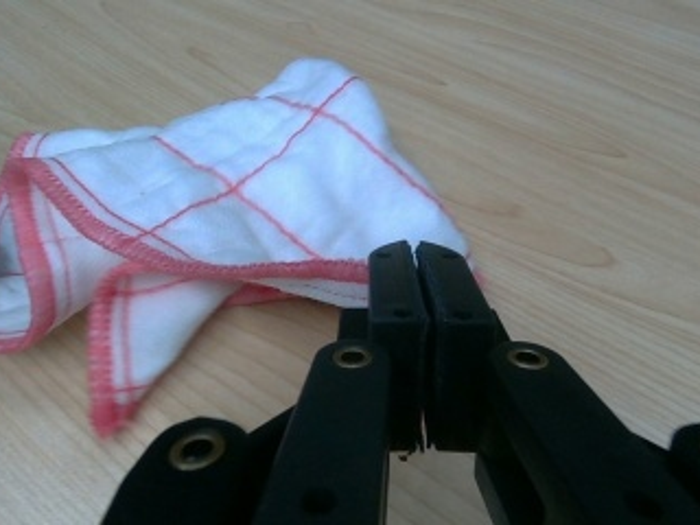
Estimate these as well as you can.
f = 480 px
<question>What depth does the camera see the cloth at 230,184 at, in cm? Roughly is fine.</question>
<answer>18 centimetres</answer>
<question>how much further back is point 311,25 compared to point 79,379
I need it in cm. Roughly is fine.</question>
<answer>13 centimetres</answer>
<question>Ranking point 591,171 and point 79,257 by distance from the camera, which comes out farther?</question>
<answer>point 591,171</answer>
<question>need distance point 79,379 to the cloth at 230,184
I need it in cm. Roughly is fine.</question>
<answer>9 centimetres</answer>
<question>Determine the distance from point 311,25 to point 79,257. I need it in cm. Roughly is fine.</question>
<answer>21 centimetres</answer>
